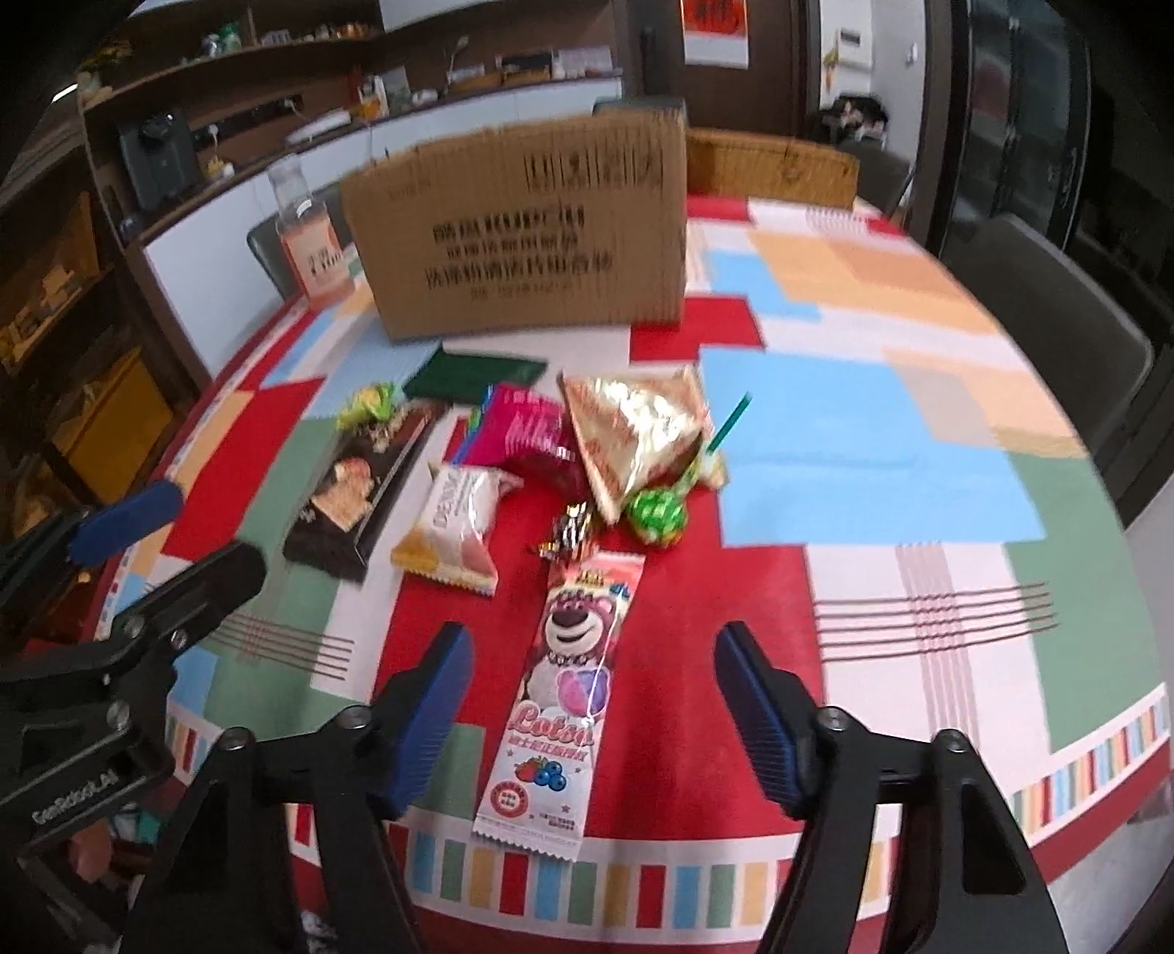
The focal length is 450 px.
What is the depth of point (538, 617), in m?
0.19
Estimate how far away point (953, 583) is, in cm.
17.2
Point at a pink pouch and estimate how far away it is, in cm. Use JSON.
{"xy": [522, 434], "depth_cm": 21.0}
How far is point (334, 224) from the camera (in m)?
0.76
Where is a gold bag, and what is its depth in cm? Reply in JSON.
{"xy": [632, 426], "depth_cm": 19.6}
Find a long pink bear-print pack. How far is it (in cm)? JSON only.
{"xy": [573, 676], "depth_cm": 16.0}
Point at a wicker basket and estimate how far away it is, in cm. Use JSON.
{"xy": [771, 169], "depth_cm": 47.5}
